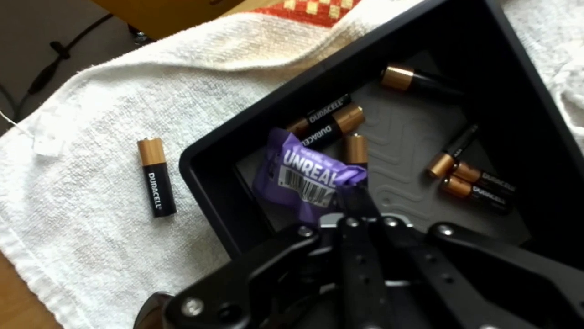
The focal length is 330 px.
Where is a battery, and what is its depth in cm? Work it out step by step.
Position in the image: (151, 149)
Edge pixels: (148, 138), (165, 216)
Size in the image = √((165 − 148)² + (216 − 138)²) = 80 px
Actual size ≈ 4.7 cm
Distance = focal length × actual size ÷ size in the image = 330 × 4.7 ÷ 80 = 19.4 cm
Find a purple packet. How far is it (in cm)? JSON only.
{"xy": [299, 176], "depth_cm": 17.5}
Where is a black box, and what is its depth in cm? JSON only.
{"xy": [457, 29], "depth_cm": 17.3}
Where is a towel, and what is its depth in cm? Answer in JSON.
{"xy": [96, 255], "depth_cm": 21.7}
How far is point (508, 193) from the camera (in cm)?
19.9
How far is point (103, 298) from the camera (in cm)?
21.9
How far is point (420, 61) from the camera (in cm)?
20.1
